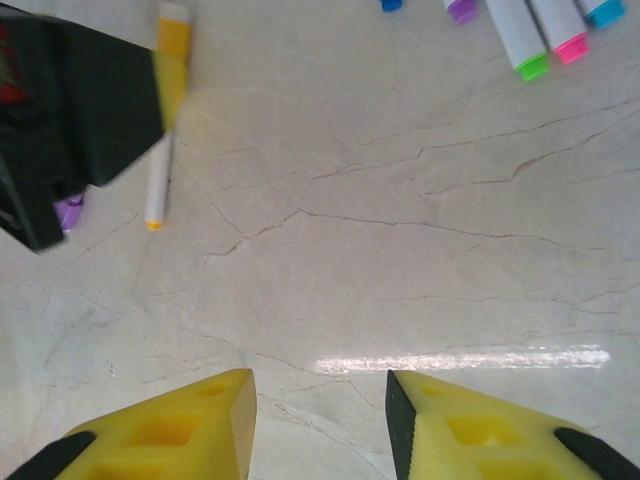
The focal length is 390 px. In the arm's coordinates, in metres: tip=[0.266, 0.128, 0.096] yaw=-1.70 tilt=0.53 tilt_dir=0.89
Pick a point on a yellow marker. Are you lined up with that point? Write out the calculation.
Yellow marker: pixel (174, 25)
Spot straight below the gripper: (409, 289)
Gap right in the image: about -0.113 m
Gap up in the image: about 0.119 m
Image right, in the arm's axes = (cos(yaw), sin(yaw)) = (cos(-1.70), sin(-1.70)) = (-0.129, -0.992)
Image up, in the arm's axes = (-sin(yaw), cos(yaw)) = (0.992, -0.129)
Move = gap right * image right + gap up * image up = -0.113 * (-0.129, -0.992) + 0.119 * (0.992, -0.129) = (0.133, 0.097) m
Goal = tip + move = (0.266, 0.128) + (0.133, 0.097) = (0.399, 0.225) m
Length of the move = sqrt(0.133^2 + 0.097^2) = 0.165 m
Lined up (within 0.02 m)? 0.165 >= 0.02, so no
